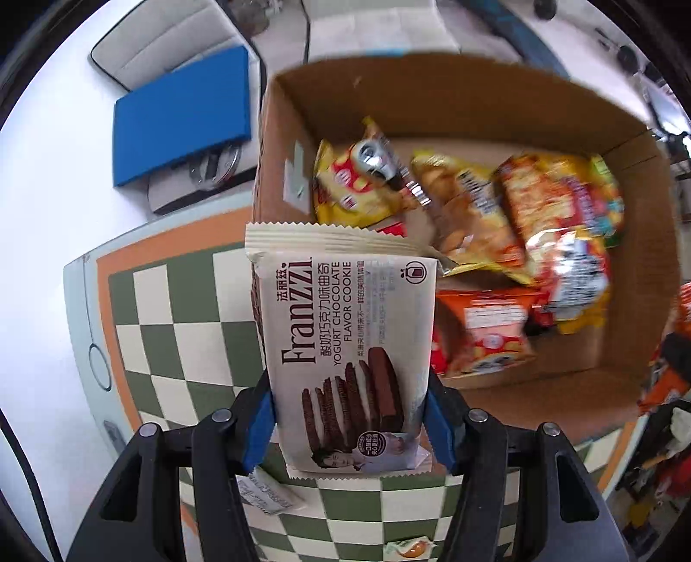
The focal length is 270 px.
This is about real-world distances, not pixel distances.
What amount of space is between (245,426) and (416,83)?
0.657 feet

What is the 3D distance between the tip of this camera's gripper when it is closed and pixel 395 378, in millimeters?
48

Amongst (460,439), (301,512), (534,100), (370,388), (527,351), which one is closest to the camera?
(460,439)

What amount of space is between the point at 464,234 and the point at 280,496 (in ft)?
1.180

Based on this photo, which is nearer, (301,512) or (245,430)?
(245,430)

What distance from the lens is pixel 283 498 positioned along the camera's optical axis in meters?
0.265

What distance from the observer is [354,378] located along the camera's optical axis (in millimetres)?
86

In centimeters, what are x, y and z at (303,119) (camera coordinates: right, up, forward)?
(-3.4, 13.2, 16.8)

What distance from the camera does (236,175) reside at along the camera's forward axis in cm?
55.7

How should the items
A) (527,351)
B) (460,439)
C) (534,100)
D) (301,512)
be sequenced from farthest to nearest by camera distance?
(301,512)
(527,351)
(534,100)
(460,439)

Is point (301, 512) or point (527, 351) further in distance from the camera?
point (301, 512)

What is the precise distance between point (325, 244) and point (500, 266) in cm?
13.8

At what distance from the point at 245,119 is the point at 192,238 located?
40.3 cm

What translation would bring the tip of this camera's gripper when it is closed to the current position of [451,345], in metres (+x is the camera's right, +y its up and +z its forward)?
(0.087, -0.009, 0.077)

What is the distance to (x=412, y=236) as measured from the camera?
21.1cm

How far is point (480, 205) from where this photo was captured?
0.157 metres

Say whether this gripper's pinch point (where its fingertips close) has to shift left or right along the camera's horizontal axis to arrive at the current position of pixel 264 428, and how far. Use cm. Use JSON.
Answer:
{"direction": "left", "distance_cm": 2.8}

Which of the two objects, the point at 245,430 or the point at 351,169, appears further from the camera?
the point at 351,169

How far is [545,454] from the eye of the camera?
48mm

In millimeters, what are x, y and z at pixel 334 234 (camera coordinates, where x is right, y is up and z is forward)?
(-5, 19, 83)

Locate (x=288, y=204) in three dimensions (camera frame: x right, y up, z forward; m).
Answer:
(-0.038, 0.057, 0.161)

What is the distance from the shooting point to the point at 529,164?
168 mm

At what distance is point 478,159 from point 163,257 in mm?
355

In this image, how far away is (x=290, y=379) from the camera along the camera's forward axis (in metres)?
0.087

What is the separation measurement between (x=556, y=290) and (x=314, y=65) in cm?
23.2

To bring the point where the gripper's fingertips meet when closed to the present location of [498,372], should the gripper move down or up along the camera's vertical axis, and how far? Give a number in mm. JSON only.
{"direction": "down", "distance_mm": 39}

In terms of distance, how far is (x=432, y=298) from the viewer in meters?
0.080
